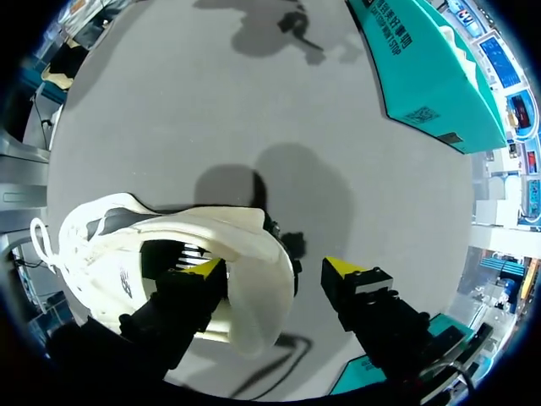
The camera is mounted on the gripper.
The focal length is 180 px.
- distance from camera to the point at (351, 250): 7 inches.
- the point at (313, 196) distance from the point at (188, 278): 6 inches.
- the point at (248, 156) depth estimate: 7 inches.
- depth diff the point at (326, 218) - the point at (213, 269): 4 inches.
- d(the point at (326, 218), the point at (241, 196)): 4 inches.
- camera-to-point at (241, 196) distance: 7 inches.
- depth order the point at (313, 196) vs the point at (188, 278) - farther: The point at (313, 196).
